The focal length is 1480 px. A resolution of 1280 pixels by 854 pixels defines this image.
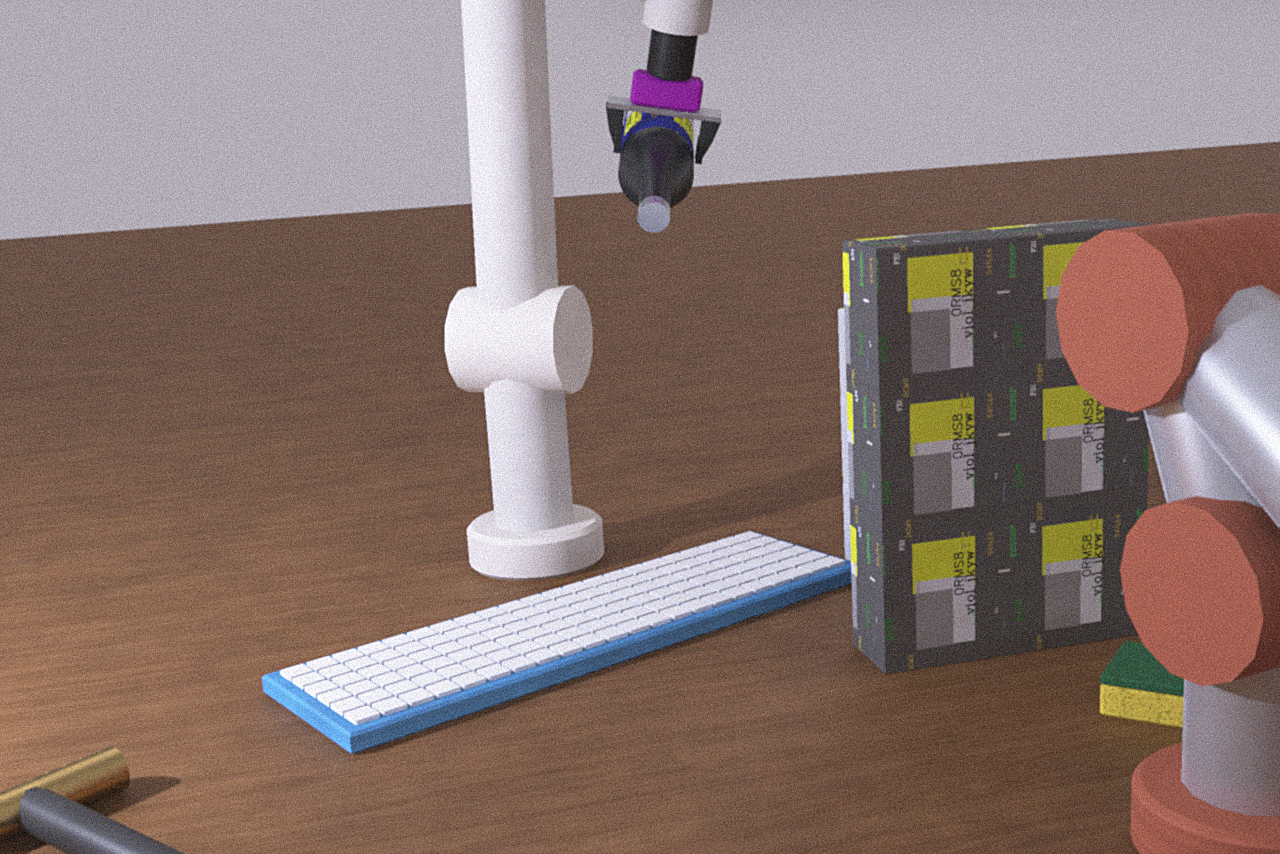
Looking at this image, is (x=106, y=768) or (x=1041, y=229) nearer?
(x=106, y=768)

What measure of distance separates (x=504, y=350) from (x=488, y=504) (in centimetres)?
29.4

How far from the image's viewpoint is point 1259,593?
0.637 metres

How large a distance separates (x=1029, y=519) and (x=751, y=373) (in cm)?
101.3

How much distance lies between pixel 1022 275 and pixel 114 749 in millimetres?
615

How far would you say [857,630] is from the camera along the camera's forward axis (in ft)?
3.289

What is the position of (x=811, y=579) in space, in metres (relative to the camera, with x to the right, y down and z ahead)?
(0.128, 0.114, 1.108)

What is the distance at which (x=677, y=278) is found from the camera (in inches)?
116.06

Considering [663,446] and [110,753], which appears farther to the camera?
[663,446]

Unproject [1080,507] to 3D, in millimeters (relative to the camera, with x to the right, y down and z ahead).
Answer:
(289, 53, 969)

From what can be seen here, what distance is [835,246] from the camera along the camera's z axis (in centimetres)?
332.8

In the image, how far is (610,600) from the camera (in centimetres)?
108.0

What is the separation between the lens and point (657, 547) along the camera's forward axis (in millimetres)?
1252

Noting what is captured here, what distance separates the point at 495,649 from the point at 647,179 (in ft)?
1.926

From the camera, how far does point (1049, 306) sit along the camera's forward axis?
3.064 feet

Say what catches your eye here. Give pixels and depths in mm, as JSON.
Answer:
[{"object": "bottle", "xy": [656, 165], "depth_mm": 1436}, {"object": "box", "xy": [980, 452], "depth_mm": 944}]

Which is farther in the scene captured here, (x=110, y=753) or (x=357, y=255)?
(x=357, y=255)

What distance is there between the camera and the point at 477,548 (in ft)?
3.934
